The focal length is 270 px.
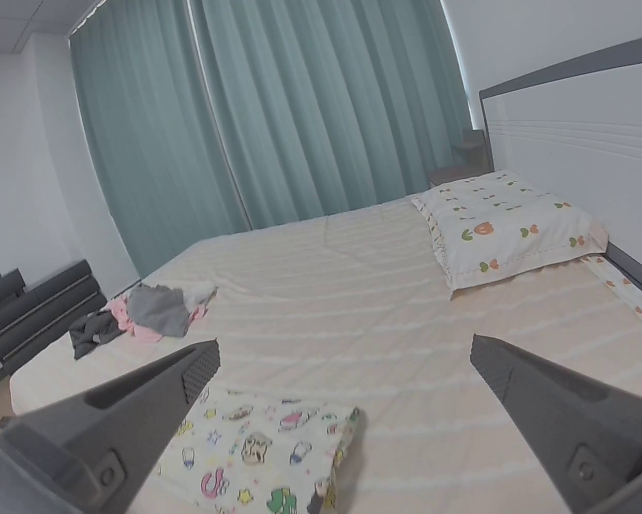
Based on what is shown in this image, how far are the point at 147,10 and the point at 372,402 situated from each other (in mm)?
2817

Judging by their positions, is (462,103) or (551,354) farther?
(462,103)

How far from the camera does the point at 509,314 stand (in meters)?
0.448

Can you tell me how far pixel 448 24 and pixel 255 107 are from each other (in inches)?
52.84

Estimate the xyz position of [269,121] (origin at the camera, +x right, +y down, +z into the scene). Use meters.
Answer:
(-0.357, -0.886, 1.626)

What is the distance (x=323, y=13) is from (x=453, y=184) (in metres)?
1.332

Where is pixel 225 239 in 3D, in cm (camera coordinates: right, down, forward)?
(-62.8, -10.4, 171.5)

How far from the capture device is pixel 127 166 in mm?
2045

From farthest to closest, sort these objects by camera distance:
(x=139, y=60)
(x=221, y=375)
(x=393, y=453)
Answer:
(x=139, y=60) > (x=221, y=375) > (x=393, y=453)

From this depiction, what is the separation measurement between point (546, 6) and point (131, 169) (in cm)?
286.3

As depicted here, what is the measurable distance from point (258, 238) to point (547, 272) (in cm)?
132.9

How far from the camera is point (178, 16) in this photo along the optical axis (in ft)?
4.497

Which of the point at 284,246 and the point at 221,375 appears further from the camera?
the point at 284,246

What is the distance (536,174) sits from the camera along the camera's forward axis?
717 millimetres

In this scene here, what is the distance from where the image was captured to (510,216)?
0.557 m

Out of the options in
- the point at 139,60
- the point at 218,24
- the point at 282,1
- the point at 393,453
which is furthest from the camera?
the point at 139,60

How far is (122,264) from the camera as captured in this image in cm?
243.7

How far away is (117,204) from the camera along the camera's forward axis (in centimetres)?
226.9

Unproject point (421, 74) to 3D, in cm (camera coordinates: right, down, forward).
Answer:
(60.7, -108.0, 130.7)

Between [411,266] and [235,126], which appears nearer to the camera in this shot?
[411,266]

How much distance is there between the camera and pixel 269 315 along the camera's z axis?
0.737 meters

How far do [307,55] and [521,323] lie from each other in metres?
1.734

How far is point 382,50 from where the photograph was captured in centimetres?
127.5
